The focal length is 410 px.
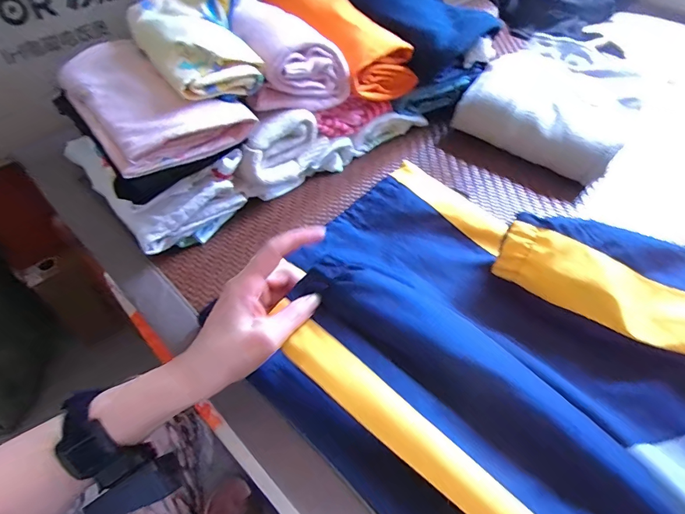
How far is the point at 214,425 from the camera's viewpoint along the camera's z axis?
52.3 centimetres

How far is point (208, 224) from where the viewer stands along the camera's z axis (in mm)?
472

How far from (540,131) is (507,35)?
47.7cm

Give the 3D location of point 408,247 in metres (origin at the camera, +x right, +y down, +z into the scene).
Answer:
(0.079, -0.011, 0.493)

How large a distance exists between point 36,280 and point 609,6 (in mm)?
1312

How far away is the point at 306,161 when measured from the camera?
1.733ft

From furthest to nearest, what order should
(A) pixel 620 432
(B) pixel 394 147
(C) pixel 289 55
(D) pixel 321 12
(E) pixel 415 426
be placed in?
(B) pixel 394 147
(D) pixel 321 12
(C) pixel 289 55
(A) pixel 620 432
(E) pixel 415 426

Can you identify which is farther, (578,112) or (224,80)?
(578,112)

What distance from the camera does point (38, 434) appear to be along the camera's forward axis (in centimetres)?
30.8

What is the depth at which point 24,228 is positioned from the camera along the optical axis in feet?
2.41

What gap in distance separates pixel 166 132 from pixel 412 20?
398 mm

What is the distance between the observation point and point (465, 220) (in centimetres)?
48.0

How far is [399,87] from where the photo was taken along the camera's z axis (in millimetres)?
579

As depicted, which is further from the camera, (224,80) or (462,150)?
(462,150)

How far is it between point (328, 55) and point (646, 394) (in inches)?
18.63

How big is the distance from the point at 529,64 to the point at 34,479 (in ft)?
2.47

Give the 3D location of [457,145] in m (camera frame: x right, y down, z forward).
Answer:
(0.176, -0.170, 0.625)

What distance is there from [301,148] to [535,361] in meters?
0.36

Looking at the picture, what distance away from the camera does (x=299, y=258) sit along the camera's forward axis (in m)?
0.44

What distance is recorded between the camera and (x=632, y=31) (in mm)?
868

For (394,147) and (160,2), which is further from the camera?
(394,147)

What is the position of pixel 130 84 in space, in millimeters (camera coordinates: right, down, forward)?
(-214, -174, 411)

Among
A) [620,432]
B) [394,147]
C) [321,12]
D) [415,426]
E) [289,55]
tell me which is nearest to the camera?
[415,426]
